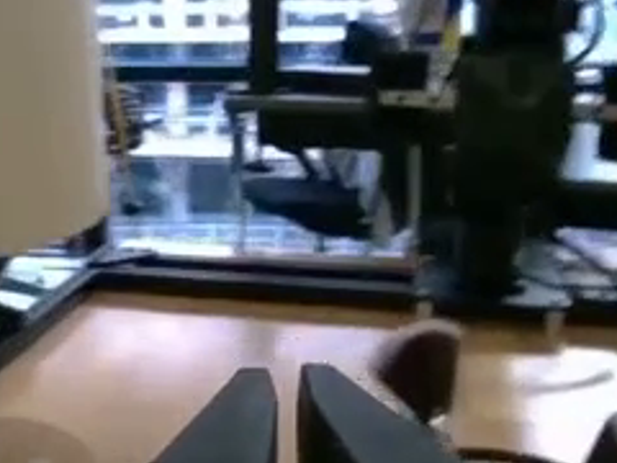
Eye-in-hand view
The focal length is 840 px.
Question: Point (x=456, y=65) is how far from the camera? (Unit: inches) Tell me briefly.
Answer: 22.1in, roughly.

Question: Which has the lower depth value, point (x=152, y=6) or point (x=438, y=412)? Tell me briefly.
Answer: Point (x=438, y=412), I think.

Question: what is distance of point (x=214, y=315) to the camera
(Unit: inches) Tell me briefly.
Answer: I'd say 29.1in.

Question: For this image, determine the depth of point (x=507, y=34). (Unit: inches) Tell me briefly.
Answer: Depth: 22.7in.

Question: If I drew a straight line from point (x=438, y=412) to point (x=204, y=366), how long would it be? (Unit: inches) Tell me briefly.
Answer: They're about 13.2in apart.

